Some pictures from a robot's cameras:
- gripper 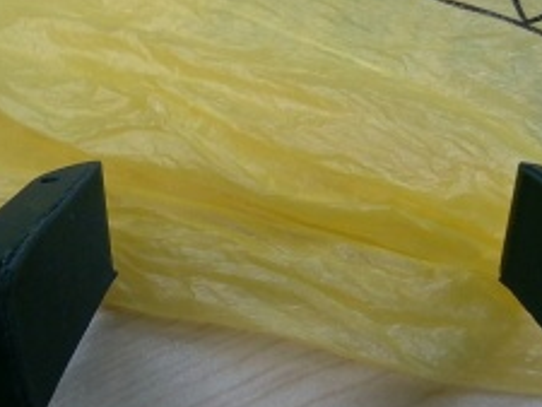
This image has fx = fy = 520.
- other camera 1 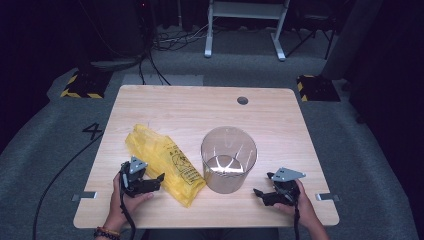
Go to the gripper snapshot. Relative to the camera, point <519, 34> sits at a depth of 10 centimetres.
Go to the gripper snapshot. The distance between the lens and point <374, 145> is 9 centimetres.
